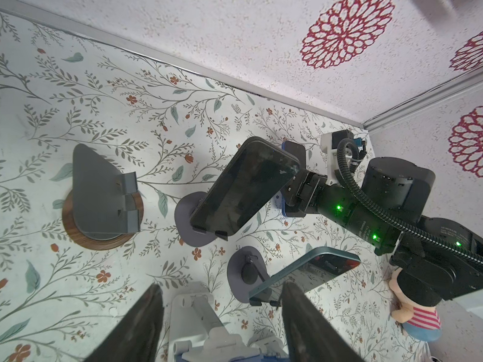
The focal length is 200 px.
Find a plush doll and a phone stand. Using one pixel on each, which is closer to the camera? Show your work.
Plush doll: pixel (418, 317), depth ≈ 51.5 cm
Phone stand: pixel (247, 273), depth ≈ 35.3 cm
Compare the depths: 35.3 < 51.5
Closer: phone stand
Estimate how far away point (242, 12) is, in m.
0.363
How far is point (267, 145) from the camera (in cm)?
19.6
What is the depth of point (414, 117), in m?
0.695
